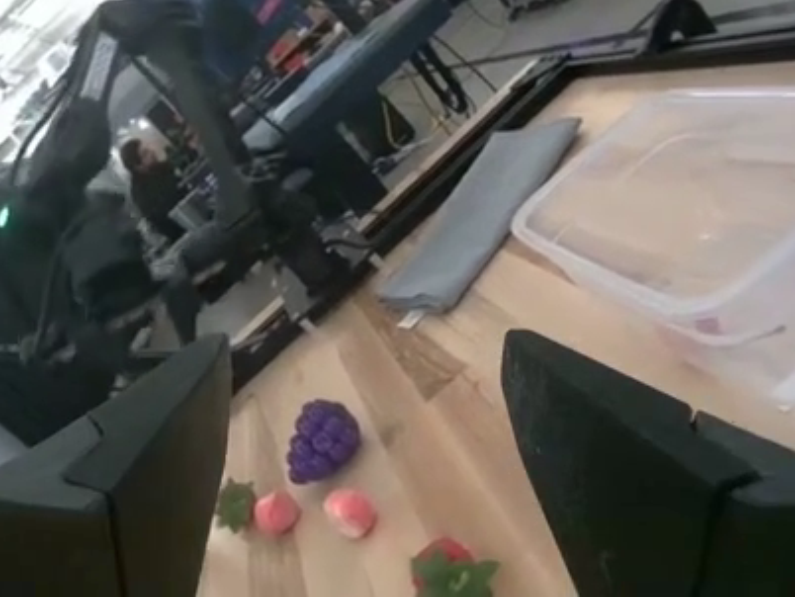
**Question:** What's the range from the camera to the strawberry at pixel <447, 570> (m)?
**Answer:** 0.305 m

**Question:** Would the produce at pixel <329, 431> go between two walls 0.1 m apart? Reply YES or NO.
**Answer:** YES

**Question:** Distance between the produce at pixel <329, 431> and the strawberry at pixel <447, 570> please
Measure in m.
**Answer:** 0.174 m

